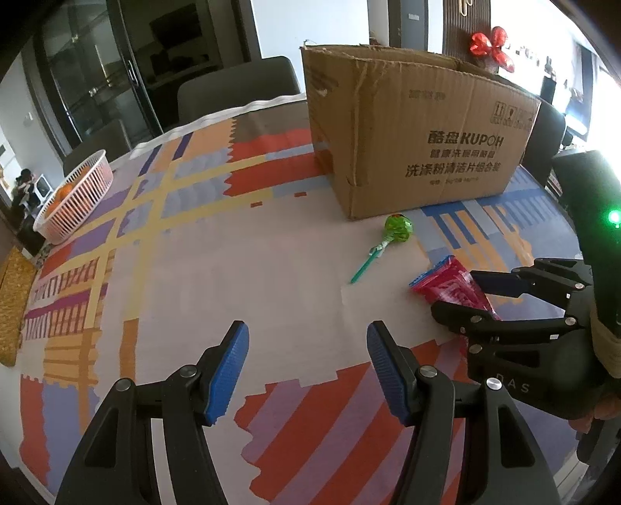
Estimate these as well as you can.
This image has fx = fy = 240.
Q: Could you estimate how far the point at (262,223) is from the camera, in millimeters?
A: 239 millimeters.
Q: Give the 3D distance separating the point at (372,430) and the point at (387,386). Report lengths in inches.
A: 3.1 inches.
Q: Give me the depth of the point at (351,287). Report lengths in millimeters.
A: 188 millimeters.
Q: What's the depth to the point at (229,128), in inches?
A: 16.4 inches.
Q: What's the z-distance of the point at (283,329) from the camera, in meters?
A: 0.175 meters.
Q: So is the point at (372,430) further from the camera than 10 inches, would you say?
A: No.
